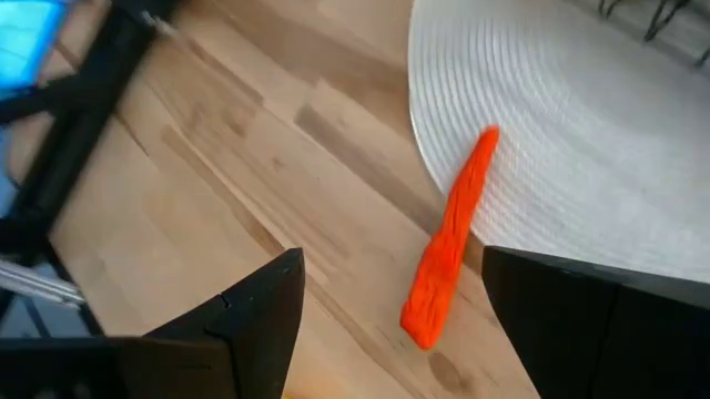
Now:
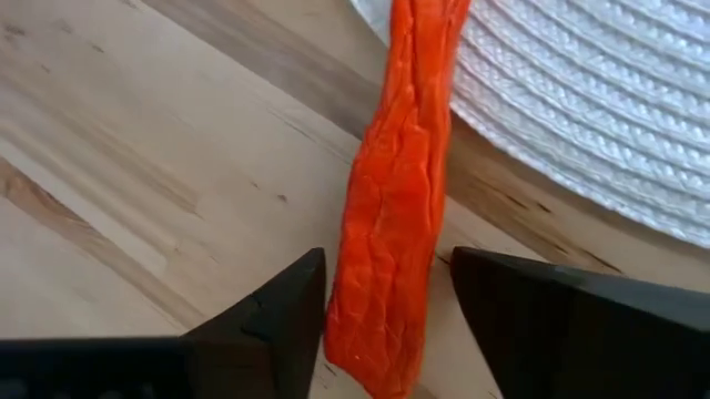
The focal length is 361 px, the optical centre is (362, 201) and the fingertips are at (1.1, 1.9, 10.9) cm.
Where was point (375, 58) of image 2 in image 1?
[437, 199]
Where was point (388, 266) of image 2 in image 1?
[433, 291]
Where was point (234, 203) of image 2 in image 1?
[369, 257]
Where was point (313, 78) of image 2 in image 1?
[408, 203]
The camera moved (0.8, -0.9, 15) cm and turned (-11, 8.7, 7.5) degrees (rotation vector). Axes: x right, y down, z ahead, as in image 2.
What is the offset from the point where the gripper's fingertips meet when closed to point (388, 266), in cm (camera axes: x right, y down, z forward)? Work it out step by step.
Match in image 1: (433, 291)
Lens distortion: small
With the camera's turn undone = (433, 291) rotated by (11, -8.7, -7.5) degrees = (382, 213)
Parallax in y = 213 − 266 = -53 px
Pixels from centre = 213 − 201 = 12 px
Depth = (focal length × move down − pixels from centre × move ahead) / parallax = (361 × (-0.9) − 12 × 15) / (-53) = (-324.9 − 180) / (-53) = -504.9 / (-53) = 9.5 cm
Right of the camera = (x − centre x) × depth / focal length = (388 − 362) × 9.5 / 361 = 0.7 cm
Down from the camera = (y − centre y) × depth / focal length = (266 − 201) × 9.5 / 361 = 1.7 cm
From the fingertips = (right, down, depth) − fingertips = (0.7, 1.7, 9.5) − (1.1, 1.9, 10.9) = (-0.4, -0.2, -1.4) cm
Is that point where the fingertips would close? yes
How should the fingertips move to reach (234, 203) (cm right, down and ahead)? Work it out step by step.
Match in image 1: (369, 257)
Lens distortion: small
With the camera's turn undone = (369, 257) rotated by (11, -8.7, -7.5) degrees = (317, 190)
Parallax in x = 317 − 234 = 83 px
Pixels from centre = 317 − 362 = -45 px
Depth = (focal length × move right − pixels from centre × move ahead) / parallax = (361 × 0.8 − (-45) × 15) / 83 = (288.8 − (-675)) / 83 = 963.8 / 83 = 11.6 cm
Right of the camera = (x − centre x) × depth / focal length = (234 − 362) × 11.6 / 361 = -4.1 cm
Down from the camera = (y − centre y) × depth / focal length = (203 − 201) × 11.6 / 361 = 0.1 cm
From the fingertips = (right, down, depth) − fingertips = (-4.1, 0.1, 11.6) − (1.1, 1.9, 10.9) = (-5.2, -1.8, 0.7) cm
Is that point where the fingertips would close? no
